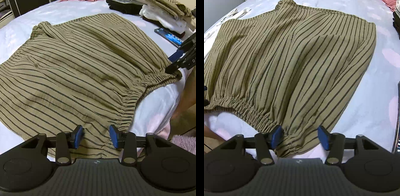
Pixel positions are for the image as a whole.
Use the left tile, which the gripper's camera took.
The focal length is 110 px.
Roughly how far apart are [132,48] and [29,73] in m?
0.242

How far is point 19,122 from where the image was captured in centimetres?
15.5

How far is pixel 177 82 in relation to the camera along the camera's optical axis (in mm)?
227

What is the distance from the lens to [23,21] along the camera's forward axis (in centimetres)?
62.9

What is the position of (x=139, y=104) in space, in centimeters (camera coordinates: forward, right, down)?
(19.3, 7.6, 1.2)

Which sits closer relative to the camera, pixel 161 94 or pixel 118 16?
pixel 161 94

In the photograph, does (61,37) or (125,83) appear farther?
(61,37)

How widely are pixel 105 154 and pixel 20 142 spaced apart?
0.497ft

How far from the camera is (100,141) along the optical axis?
0.502 ft

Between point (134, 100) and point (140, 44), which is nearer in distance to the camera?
point (134, 100)

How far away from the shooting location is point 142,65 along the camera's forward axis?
23.0 centimetres

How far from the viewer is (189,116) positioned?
73.2 centimetres

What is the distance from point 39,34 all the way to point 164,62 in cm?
40.2

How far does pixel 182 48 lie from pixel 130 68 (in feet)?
0.532

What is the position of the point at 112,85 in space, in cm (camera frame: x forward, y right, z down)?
(19.9, 2.6, -2.1)

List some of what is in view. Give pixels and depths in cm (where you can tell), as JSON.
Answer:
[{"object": "striped garment", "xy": [72, 72], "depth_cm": 20.9}, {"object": "bed", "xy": [5, 39]}]

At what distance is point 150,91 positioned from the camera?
207 millimetres

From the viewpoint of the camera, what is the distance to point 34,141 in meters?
0.075
